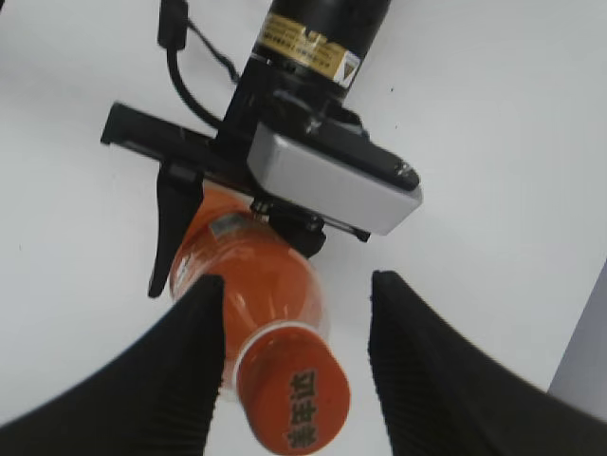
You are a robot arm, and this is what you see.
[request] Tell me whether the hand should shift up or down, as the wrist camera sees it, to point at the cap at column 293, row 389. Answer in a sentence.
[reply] Move down in the image.
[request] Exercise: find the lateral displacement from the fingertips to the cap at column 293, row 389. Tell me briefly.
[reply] Estimate: 0.2 cm to the left.
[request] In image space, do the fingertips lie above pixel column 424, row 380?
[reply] Yes.
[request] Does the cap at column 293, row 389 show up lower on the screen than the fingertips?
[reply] Yes.
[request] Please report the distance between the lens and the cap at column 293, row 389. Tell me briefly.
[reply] Around 11.3 cm.
